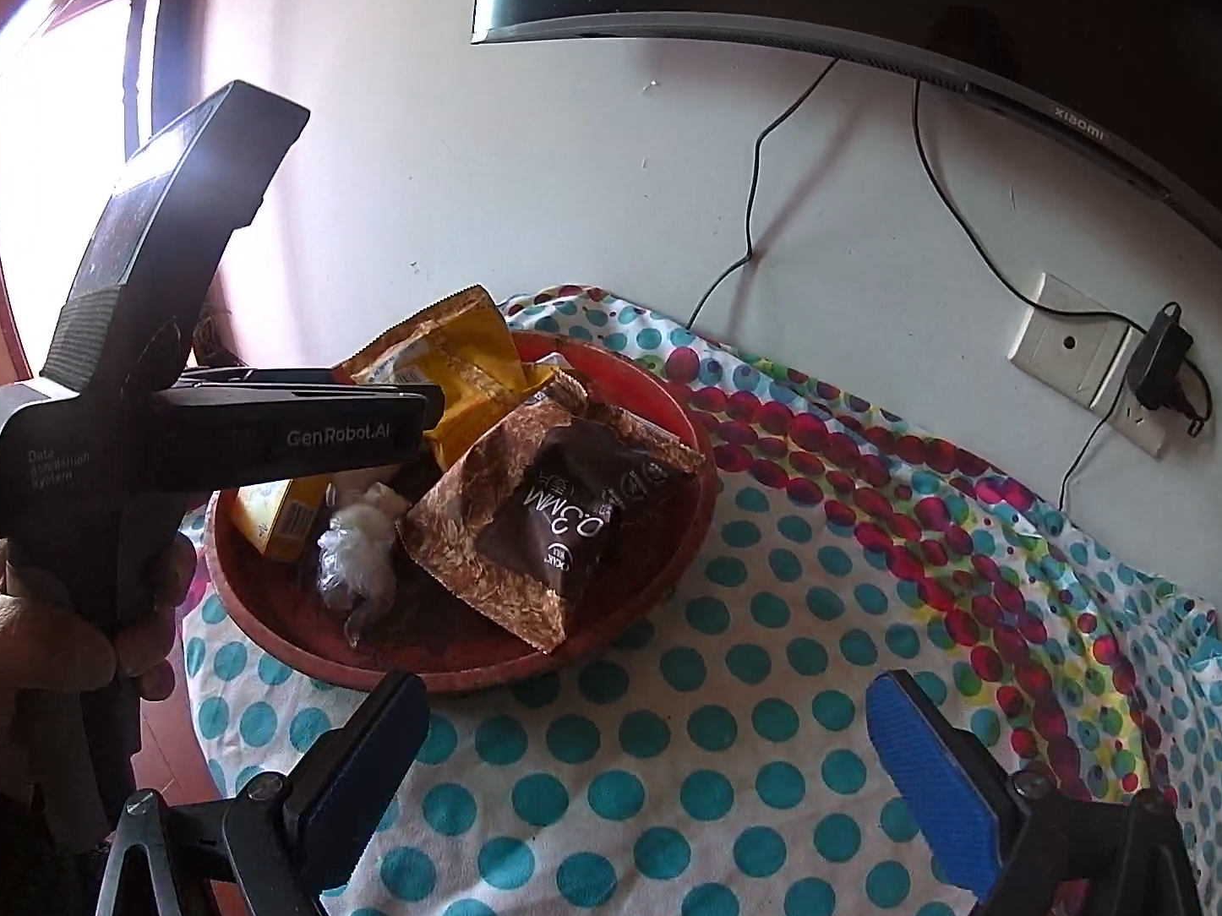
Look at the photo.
Q: In image terms, which way, right or left, should the gripper shift to go from the wall socket @ (1079, 360) over to the brown snack packet @ (515, 527)?
A: left
Q: If this image were shown on a transparent display and viewed from its front, is the wall socket @ (1079, 360) to the right or left of the brown snack packet @ (515, 527)?
A: right
